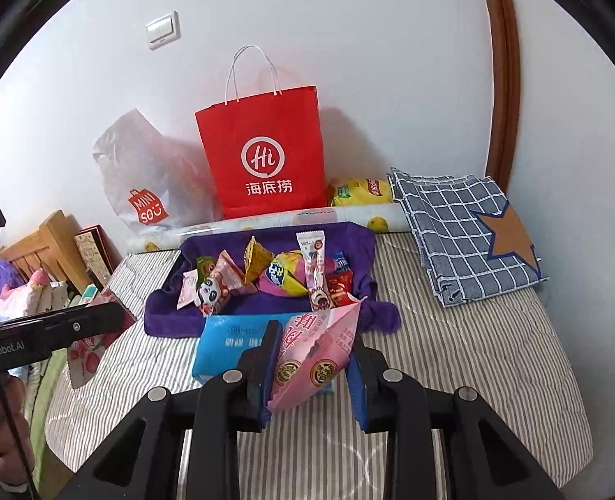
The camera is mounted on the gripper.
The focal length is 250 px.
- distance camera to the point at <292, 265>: 350 millimetres.
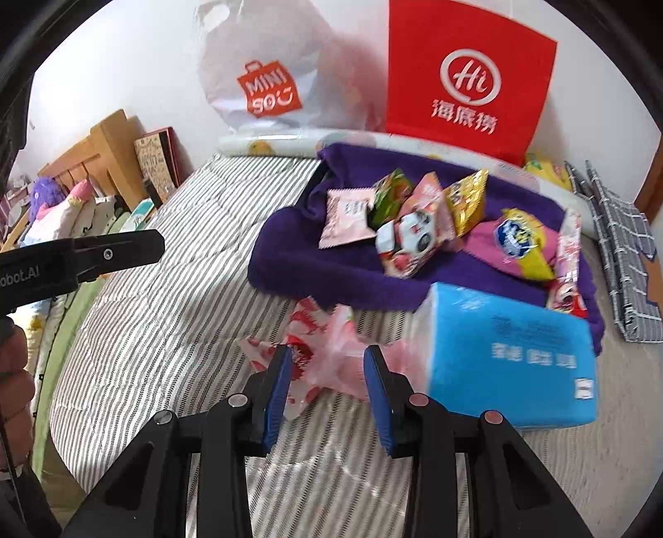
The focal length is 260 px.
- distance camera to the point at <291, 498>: 128 millimetres.
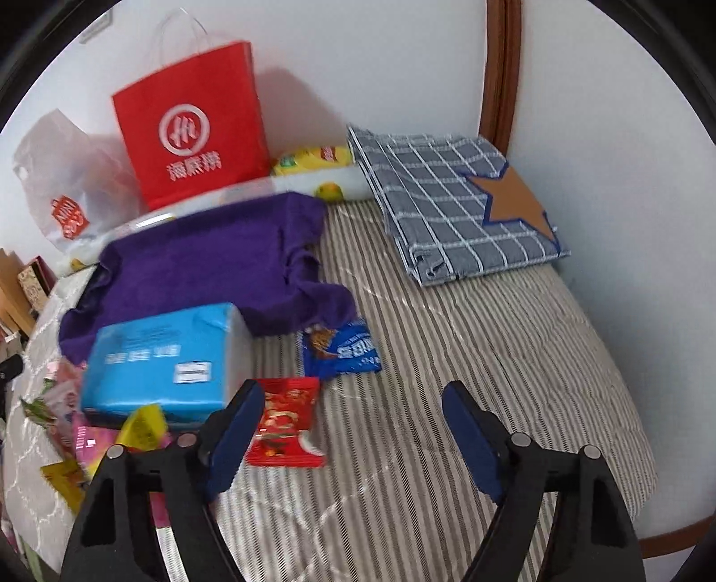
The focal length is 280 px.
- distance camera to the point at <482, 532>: 131 millimetres.
